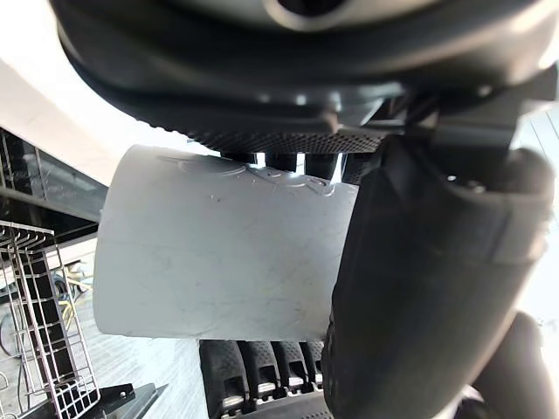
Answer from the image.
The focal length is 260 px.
From where the picture was taken, the spot at column 467, row 262 is about five centimetres away.
The spot at column 374, row 62 is at a depth of four centimetres.
Comparing the spot at column 195, row 280 and the spot at column 51, row 341, the more distant object is the spot at column 51, row 341.
Along the optical axis, the spot at column 41, row 254 is offset behind the spot at column 178, row 50 by forty-four centimetres.
